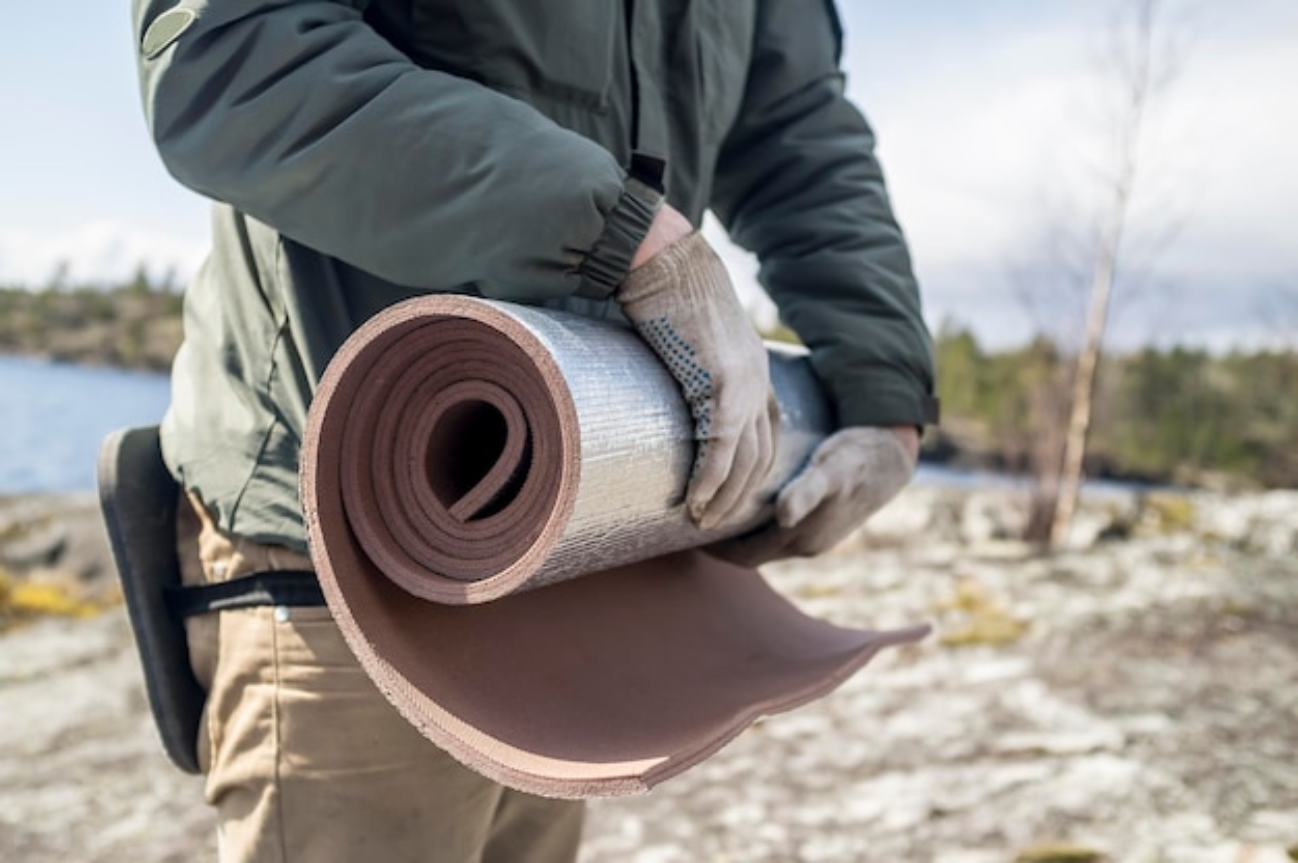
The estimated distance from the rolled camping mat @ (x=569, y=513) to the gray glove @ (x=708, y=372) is 140 millimeters.
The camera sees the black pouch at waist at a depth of 1072 millimeters.
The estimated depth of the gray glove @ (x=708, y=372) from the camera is 933 millimeters.
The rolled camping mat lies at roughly 841 millimeters from the camera.
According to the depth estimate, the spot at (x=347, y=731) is 996 millimeters from the camera.
